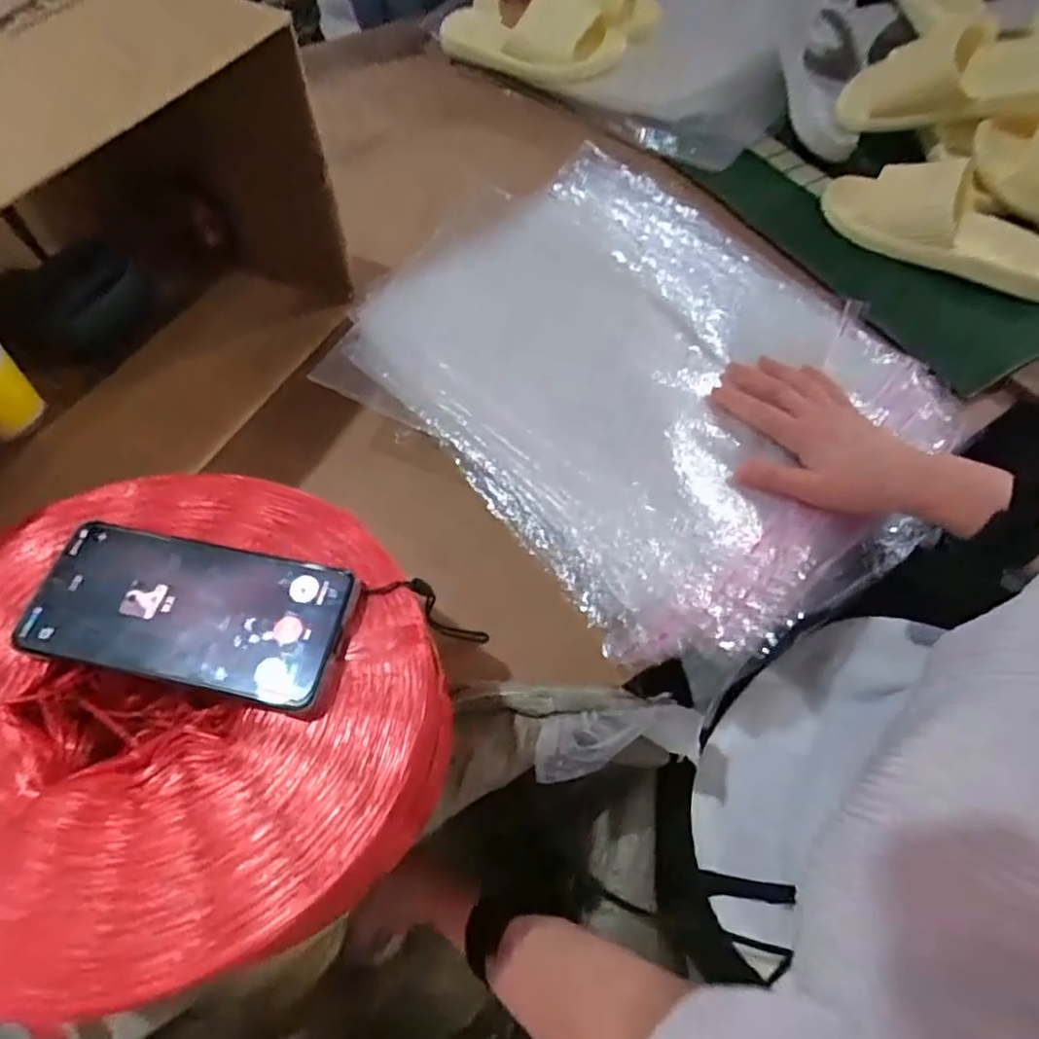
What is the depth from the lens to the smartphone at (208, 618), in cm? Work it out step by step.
Edges: (44, 579), (344, 650)
True span parallel to the image plane ≈ 16.2 cm
Span in the image = √((344 - 44)² + (650 - 579)²) = 308 px
Focal length ≈ 640 px
Distance = focal length · true span / span in the image = 640 · 16.2 / 308 = 33.7 cm
